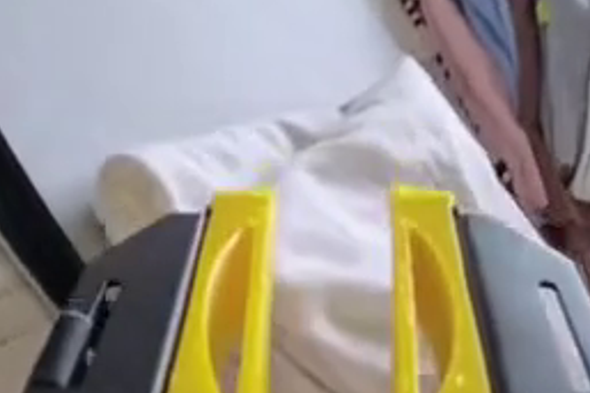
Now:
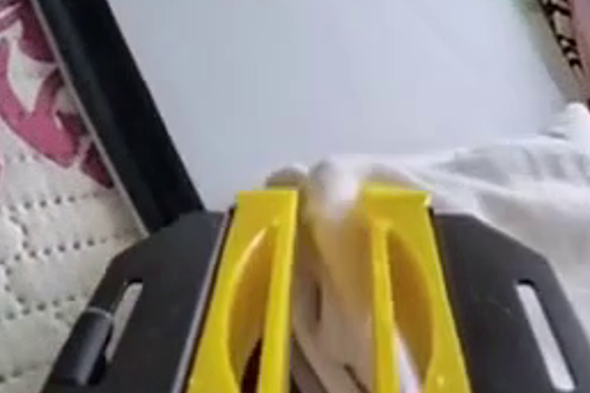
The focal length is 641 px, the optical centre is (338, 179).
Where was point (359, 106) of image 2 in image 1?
[182, 85]
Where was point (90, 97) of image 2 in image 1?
out of view
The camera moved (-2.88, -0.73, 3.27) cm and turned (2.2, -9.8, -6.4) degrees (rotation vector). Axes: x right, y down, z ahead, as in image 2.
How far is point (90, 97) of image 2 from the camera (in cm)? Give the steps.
Same point in image 1: out of view, so can't triangulate
Depth by eye ~ 19.8 cm
